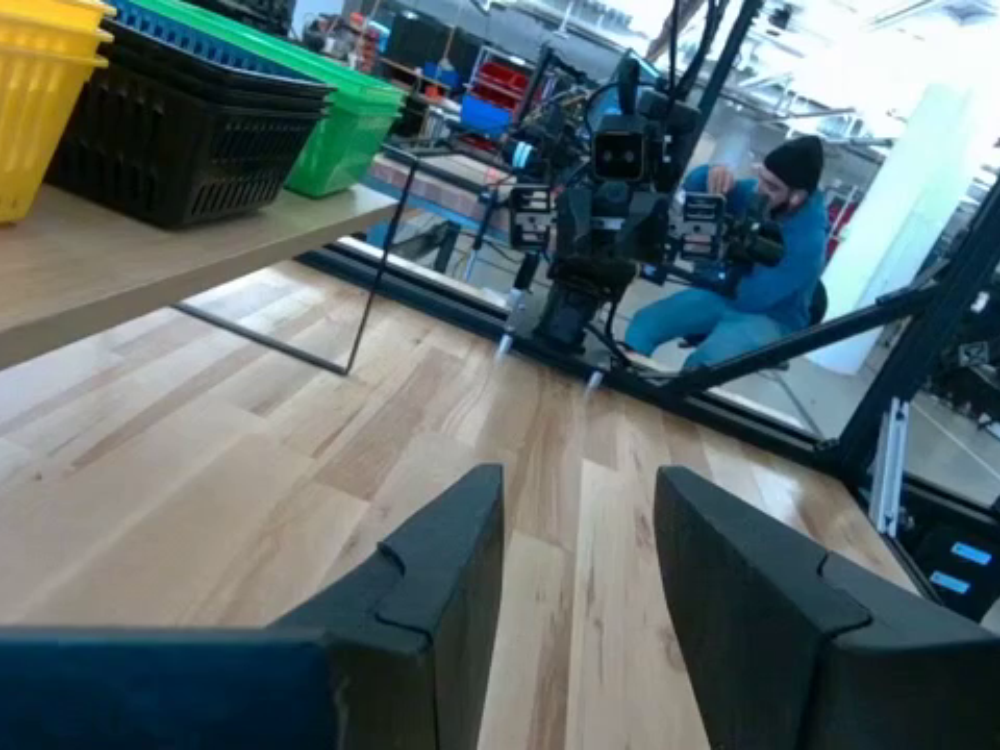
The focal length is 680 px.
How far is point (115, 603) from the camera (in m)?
0.281
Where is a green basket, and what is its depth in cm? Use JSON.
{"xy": [346, 138], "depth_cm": 39.7}
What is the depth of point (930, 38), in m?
3.502
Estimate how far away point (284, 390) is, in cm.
48.8
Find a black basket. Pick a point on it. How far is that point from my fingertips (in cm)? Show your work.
Where the fingertips would meet: at (592, 498), depth ~ 11.0 cm
Black basket: at (180, 146), depth ~ 24.2 cm
Forward = object depth - fingertip depth = 24.2 - 11.0 = 13.2 cm
Right of the fingertips ~ -13.7 cm
Down from the fingertips ~ -10.4 cm
Distance = sqrt(forward**2 + right**2 + down**2) = sqrt(13.2**2 + (-13.7)**2 + (-10.4)**2) = 21.7 cm
